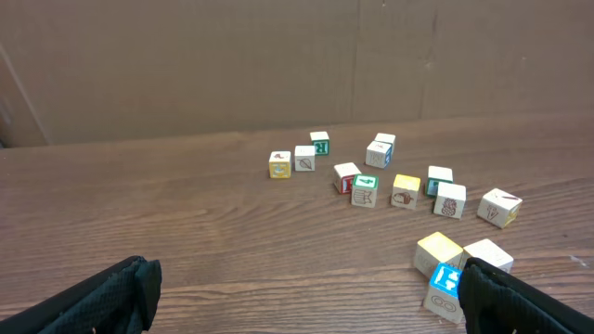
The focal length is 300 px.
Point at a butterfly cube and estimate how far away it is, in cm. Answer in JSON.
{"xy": [499, 204], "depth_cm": 33.5}
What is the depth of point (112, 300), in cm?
7.4
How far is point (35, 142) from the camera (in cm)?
64.9
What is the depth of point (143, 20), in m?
0.531
